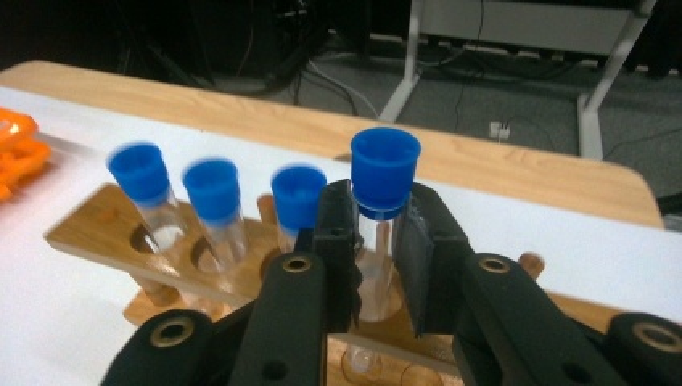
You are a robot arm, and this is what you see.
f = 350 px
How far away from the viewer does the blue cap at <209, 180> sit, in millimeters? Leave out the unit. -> 107
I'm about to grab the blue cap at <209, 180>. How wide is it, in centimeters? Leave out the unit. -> 1.5
